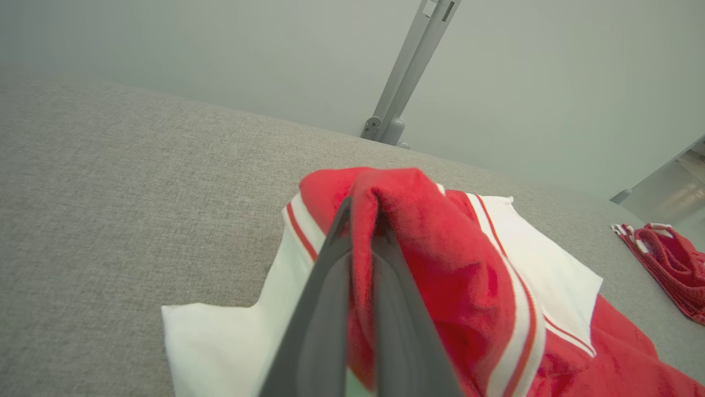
- lens-to-point at (353, 65) distance: 55 centimetres
- lens-to-point at (237, 178) distance: 21 centimetres
- lens-to-point at (133, 93) distance: 25 centimetres
- lens-to-point at (98, 155) distance: 18 centimetres
- lens-to-point at (58, 270) distance: 13 centimetres
- lens-to-point at (110, 43) distance: 46 centimetres
- the point at (239, 72) depth estimate: 53 centimetres
